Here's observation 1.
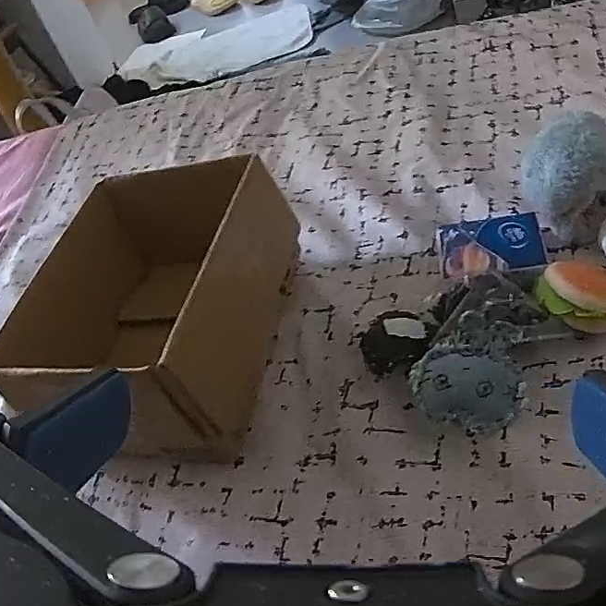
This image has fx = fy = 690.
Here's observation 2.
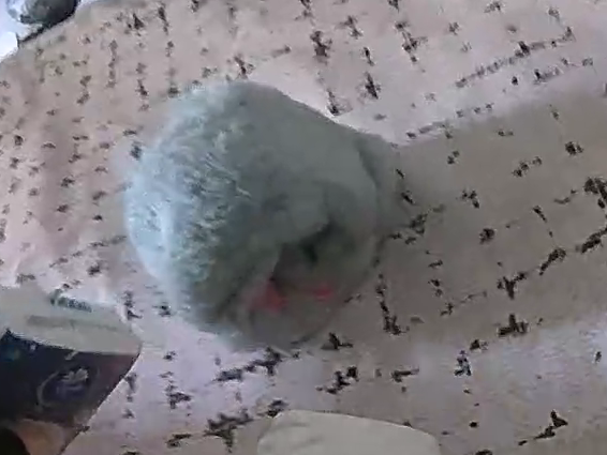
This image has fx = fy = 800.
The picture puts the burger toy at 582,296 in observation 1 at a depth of 394 mm.
